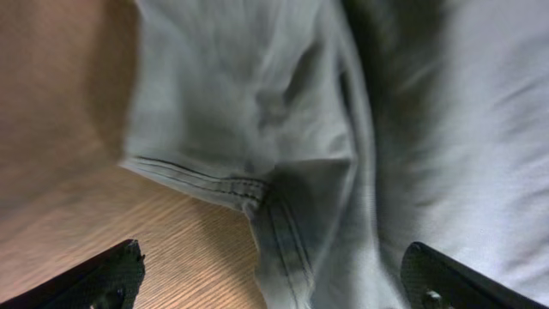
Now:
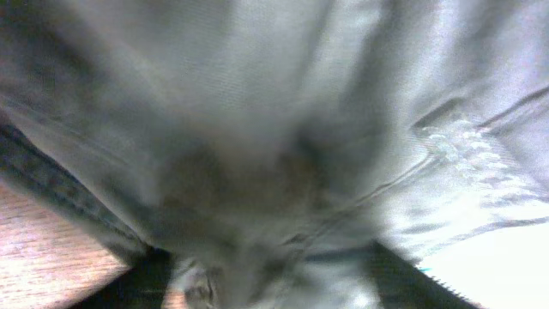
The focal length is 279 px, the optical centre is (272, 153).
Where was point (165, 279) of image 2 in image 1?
on the gripper
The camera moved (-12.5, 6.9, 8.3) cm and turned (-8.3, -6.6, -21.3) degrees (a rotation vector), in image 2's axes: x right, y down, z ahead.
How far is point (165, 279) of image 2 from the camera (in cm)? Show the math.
Same point in image 1: it moves with the camera, so can't triangulate
Depth by eye ~ 7.9 cm
